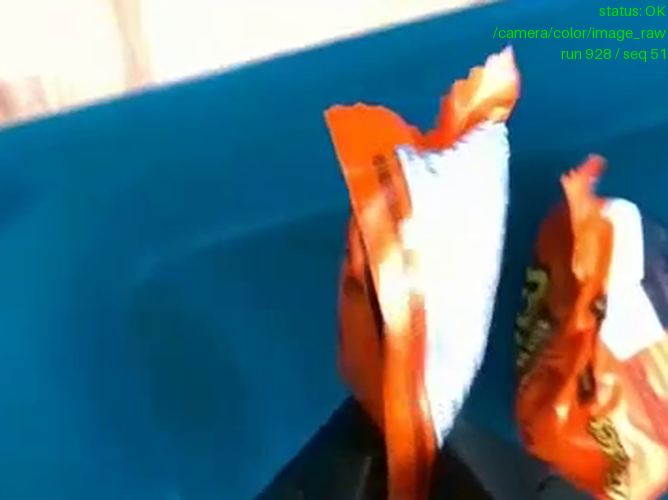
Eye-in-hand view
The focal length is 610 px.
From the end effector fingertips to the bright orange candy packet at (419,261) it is 40 mm.
